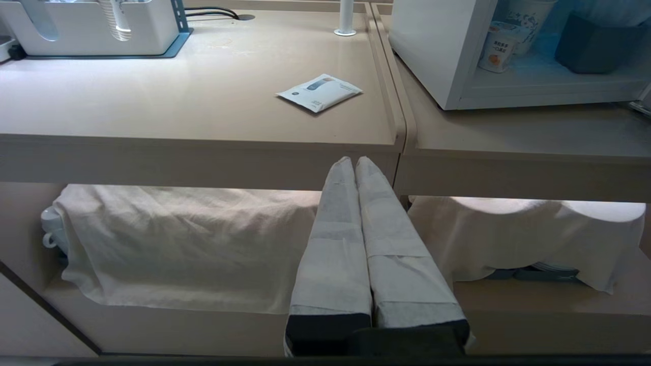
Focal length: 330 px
**Question:** I'd like the distance from the camera to the cup at pixel (500, 50). Roughly is fine.
**Answer:** 515 mm

**Question:** camera to the surface at (594, 55) distance pls
Roughly is fine.
**Answer:** 522 mm

**Question:** What distance is the surface at (203, 335) from the camera at? Roughly is fine.
**Answer:** 933 mm

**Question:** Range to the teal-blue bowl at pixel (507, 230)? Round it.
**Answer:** no teal-blue bowl in this image

